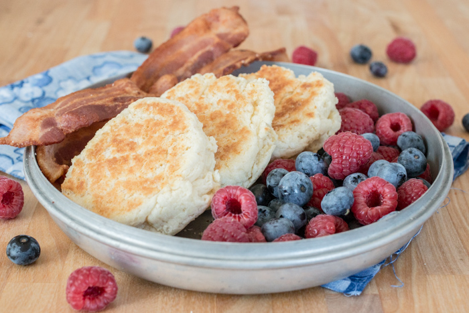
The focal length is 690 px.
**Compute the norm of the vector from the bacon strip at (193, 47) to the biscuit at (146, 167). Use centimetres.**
14.1 cm

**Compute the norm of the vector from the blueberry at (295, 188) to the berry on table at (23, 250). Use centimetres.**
13.2 cm

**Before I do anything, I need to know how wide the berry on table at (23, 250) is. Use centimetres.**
1.4 cm

